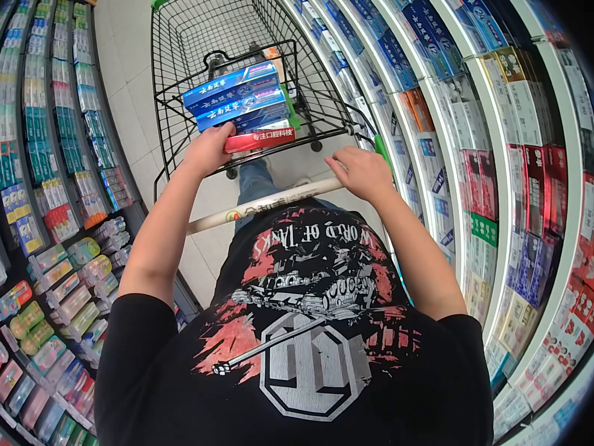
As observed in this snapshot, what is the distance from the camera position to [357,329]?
22.3 centimetres

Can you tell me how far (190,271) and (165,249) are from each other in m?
1.268

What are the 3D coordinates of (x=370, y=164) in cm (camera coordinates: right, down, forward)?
(13.3, -10.6, 39.0)

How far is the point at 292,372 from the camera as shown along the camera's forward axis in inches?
6.62

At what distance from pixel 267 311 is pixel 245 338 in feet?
0.139

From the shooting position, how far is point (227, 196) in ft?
4.048

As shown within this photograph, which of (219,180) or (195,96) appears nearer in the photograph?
(195,96)

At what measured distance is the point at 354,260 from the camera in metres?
0.300

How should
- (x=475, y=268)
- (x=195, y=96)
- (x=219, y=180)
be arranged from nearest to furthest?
(x=195, y=96) < (x=475, y=268) < (x=219, y=180)

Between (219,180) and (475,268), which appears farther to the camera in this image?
(219,180)

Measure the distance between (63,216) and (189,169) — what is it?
89.6cm

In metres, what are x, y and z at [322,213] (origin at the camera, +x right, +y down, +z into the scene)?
(0.043, -0.016, 0.386)

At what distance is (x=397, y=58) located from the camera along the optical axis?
0.570 meters

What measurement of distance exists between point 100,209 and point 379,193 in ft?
4.394

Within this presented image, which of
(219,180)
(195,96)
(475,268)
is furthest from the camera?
(219,180)

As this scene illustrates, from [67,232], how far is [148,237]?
86.8 cm

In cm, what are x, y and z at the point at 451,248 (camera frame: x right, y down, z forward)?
(60.3, 8.9, 73.3)

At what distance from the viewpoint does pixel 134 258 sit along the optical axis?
28.0 cm

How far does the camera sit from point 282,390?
0.152 meters

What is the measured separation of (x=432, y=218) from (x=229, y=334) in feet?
2.985

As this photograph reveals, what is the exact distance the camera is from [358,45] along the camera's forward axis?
72.5 centimetres

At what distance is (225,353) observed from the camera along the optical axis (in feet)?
0.563
